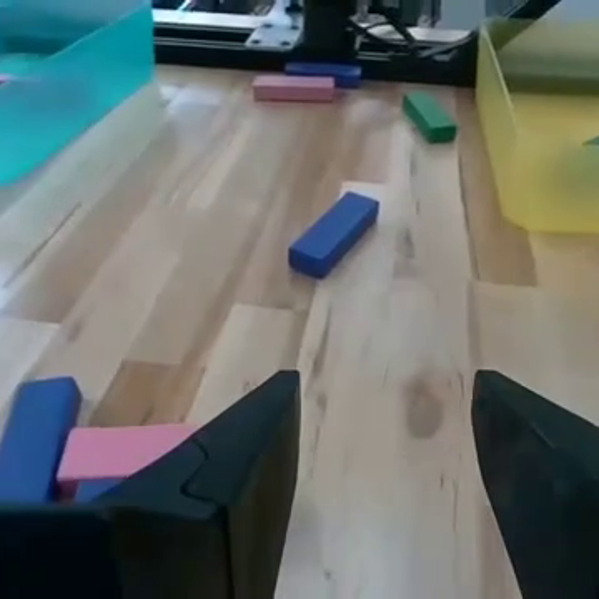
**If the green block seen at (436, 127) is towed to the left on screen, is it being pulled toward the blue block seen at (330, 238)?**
yes

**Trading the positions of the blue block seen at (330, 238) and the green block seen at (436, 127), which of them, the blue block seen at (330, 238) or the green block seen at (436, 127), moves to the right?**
the blue block

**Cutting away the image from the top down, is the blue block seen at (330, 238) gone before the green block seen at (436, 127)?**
no

